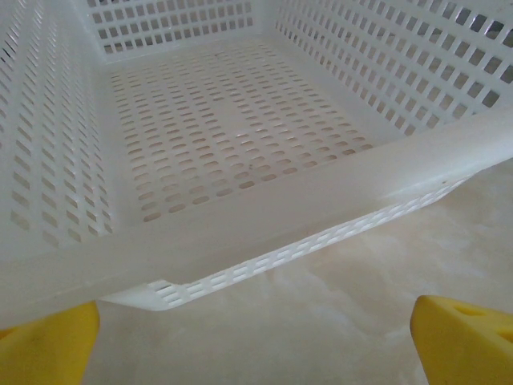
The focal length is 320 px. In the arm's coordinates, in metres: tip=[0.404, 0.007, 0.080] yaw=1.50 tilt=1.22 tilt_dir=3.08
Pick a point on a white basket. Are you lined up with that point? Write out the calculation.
White basket: pixel (241, 220)
Where the gripper would land if it went straight down: (253, 310)
Gap right in the picture ≈ -0.003 m
Gap up in the picture ≈ 0.006 m
Picture right, in the arm's axes = (cos(yaw), sin(yaw)) = (cos(1.50), sin(1.50)) = (0.071, 0.997)
Picture up, in the arm's axes = (-sin(yaw), cos(yaw)) = (-0.997, 0.071)
Move = gap right × picture right + gap up × picture up = -0.003 × (0.071, 0.997) + 0.006 × (-0.997, 0.071) = (-0.006, -0.003) m
Target = tip + move = (0.404, 0.007) + (-0.006, -0.003) = (0.398, 0.004) m
Distance to move = √((-0.006)² + (-0.003)²) = 0.007 m
Lined up (within 0.02 m)? 0.007 < 0.02, so yes
